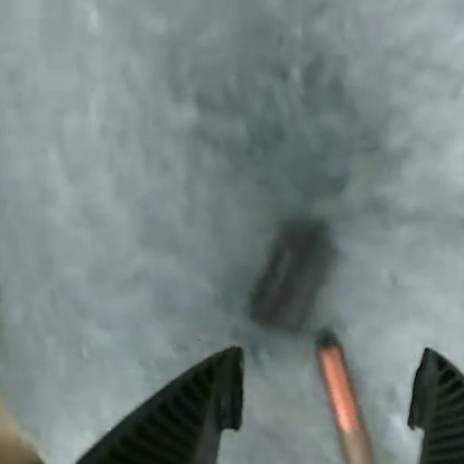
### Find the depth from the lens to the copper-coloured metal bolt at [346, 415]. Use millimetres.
171 mm

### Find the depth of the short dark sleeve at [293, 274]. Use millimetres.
165 mm

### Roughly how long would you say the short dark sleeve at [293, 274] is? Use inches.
1.6 in

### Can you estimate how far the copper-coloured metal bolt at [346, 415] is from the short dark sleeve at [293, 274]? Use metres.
0.052 m

